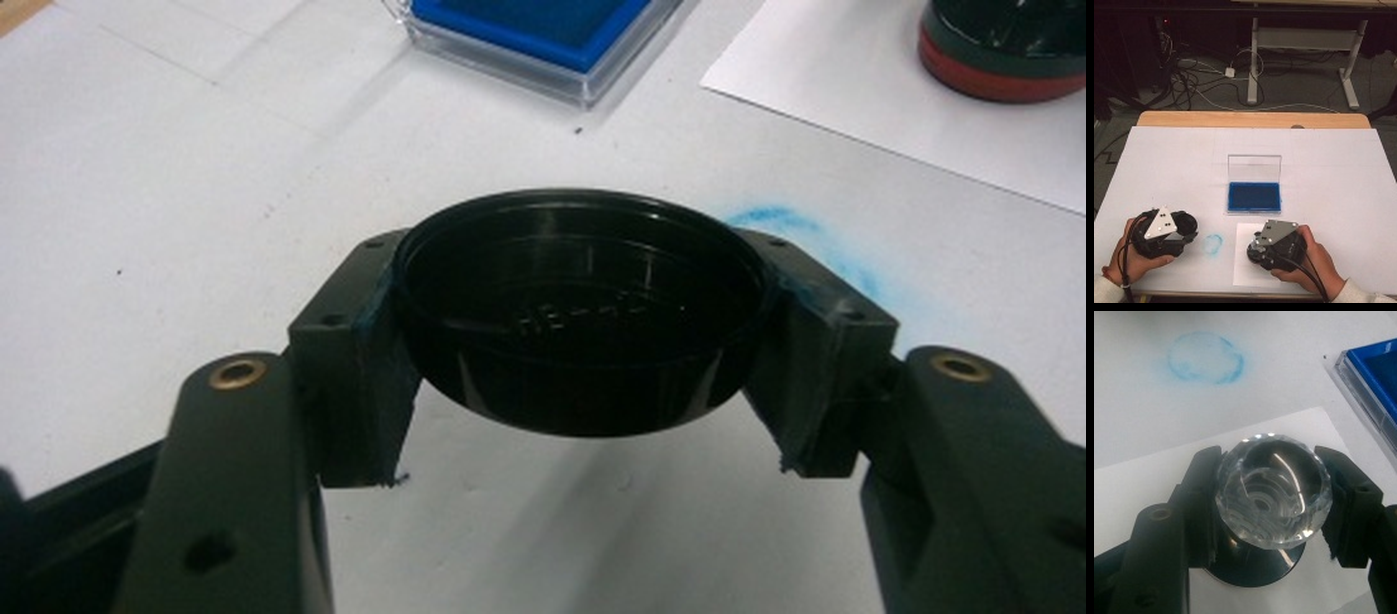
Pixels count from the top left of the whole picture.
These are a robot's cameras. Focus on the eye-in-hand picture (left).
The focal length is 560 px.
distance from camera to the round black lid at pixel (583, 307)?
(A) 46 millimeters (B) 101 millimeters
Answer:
(B) 101 millimeters
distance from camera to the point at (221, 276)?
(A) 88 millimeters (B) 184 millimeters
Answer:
(B) 184 millimeters
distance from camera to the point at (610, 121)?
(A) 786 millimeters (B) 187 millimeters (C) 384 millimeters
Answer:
(B) 187 millimeters
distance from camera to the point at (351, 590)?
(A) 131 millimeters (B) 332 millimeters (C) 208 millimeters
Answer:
(A) 131 millimeters
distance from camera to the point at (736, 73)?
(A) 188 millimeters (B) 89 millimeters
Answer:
(A) 188 millimeters
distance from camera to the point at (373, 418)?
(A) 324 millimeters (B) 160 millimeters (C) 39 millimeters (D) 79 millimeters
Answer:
(D) 79 millimeters
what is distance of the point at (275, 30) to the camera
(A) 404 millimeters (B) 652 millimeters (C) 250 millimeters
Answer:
(C) 250 millimeters
